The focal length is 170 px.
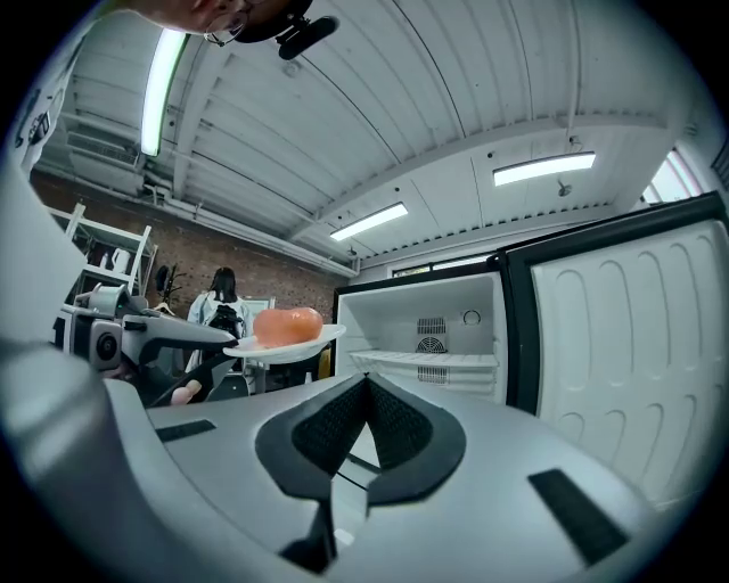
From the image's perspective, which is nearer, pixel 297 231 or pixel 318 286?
pixel 297 231

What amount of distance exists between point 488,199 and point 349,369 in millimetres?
2825

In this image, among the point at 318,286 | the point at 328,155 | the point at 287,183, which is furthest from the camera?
the point at 318,286

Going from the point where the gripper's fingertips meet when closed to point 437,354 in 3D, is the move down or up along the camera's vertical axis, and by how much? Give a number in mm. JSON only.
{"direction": "down", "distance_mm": 127}

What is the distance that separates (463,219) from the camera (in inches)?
99.30

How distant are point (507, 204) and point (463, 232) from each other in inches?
38.70

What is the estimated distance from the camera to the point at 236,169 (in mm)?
1553

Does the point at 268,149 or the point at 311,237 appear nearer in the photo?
the point at 268,149

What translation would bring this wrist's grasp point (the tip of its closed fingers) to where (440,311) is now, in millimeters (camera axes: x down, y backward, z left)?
(14, -389, -230)

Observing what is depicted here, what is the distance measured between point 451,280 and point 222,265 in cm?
311.4

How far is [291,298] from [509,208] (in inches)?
163.38

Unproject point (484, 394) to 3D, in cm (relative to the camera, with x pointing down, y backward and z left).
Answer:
(28.5, -36.8, -31.9)

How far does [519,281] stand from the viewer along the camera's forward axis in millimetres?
185

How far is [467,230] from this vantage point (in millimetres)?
2825

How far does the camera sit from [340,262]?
4.25 meters

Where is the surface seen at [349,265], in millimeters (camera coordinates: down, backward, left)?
(-601, -4299, 446)

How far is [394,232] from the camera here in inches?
121.36

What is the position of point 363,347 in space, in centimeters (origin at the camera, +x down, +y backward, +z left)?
(17.9, -51.1, 0.9)

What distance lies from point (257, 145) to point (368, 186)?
1343mm

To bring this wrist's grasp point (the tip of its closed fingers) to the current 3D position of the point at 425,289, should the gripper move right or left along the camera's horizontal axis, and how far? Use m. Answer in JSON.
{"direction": "right", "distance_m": 0.132}

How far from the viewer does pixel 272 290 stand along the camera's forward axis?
290.1 centimetres

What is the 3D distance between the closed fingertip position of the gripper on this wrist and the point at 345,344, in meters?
0.37

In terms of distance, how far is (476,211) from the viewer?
89.95 inches

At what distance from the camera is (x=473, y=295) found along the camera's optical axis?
354 millimetres

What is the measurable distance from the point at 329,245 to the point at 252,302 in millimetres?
2121

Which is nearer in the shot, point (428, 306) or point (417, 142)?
point (428, 306)

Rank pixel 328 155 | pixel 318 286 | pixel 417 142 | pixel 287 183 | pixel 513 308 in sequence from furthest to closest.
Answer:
pixel 318 286
pixel 287 183
pixel 328 155
pixel 417 142
pixel 513 308
